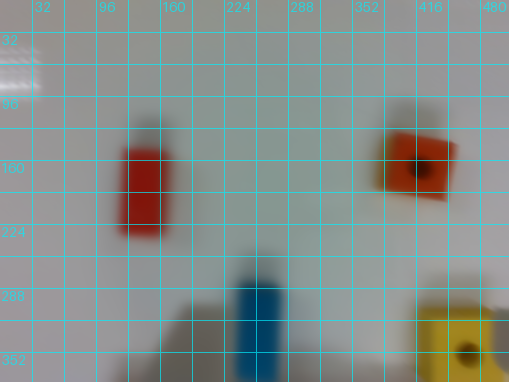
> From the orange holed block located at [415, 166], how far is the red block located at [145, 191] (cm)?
From the orange holed block located at [415, 166] to the red block located at [145, 191] it is 18.9 centimetres.
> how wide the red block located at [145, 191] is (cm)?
A gripper closing on the red block located at [145, 191] needs an opening of about 3.0 centimetres.
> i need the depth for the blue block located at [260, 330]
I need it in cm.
Measured from the camera, the blue block located at [260, 330] is 33.4 centimetres away.
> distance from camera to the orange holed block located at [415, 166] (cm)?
The camera's distance to the orange holed block located at [415, 166] comes out to 34.5 centimetres.
